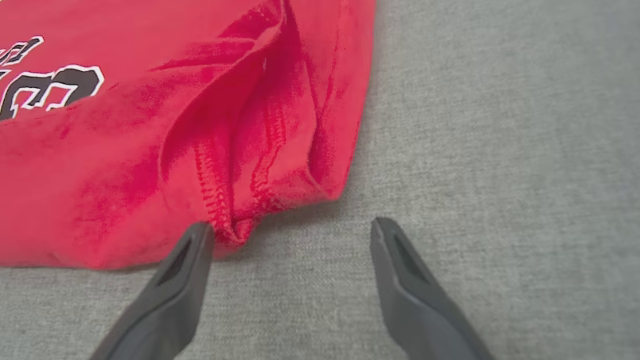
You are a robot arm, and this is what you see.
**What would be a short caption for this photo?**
Gripper reaching toward crumpled clothing

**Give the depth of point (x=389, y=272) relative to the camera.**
9.0 cm

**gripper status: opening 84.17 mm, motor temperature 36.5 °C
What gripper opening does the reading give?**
84.17 mm

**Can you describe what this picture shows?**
A red garment with black and white lettering lies folded on a grey fabric surface, with two dark gripper fingers just in front of it.

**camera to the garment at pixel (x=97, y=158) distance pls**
14.1 cm

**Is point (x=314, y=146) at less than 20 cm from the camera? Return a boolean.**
true

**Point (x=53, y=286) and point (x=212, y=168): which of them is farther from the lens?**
point (x=53, y=286)

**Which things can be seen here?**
A red garment with printed lettering, a grey cloth-like surface and two dark gripper fingers.

